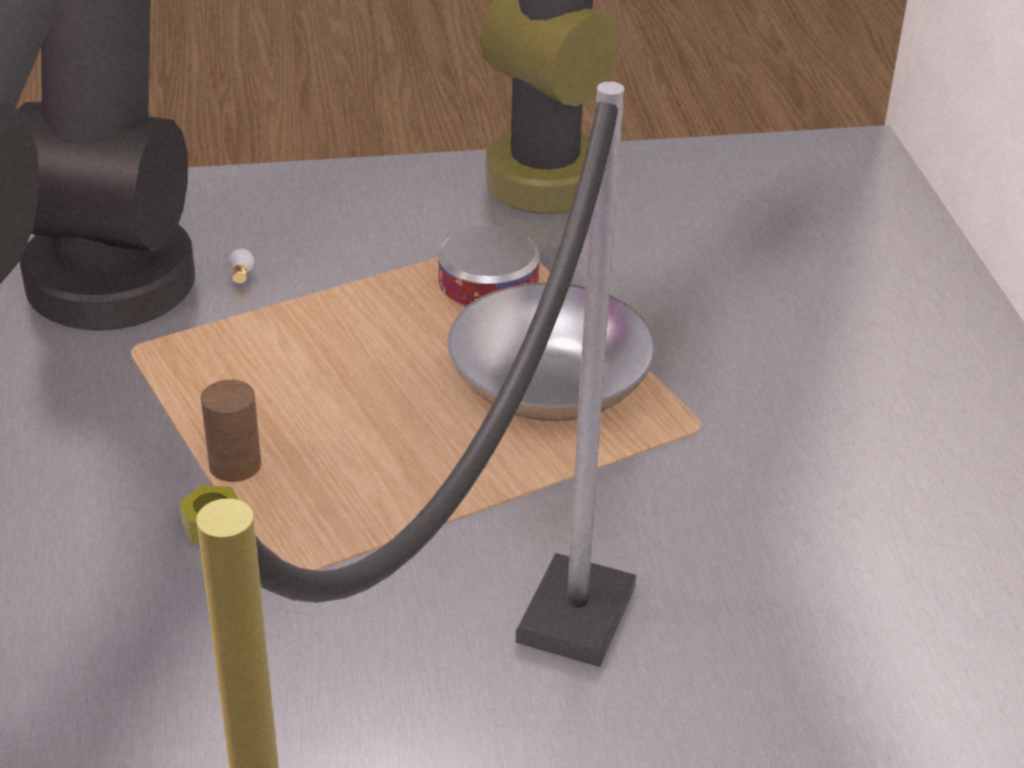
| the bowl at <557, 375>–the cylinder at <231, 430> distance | 0.9 ft. |
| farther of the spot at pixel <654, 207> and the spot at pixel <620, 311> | The spot at pixel <654, 207>. |
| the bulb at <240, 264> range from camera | 4.6 ft. |
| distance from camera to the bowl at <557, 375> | 4.3 ft. |
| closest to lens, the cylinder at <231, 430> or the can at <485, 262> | The cylinder. |
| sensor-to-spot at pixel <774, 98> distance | 11.8 ft. |
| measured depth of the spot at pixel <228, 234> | 4.8 ft. |
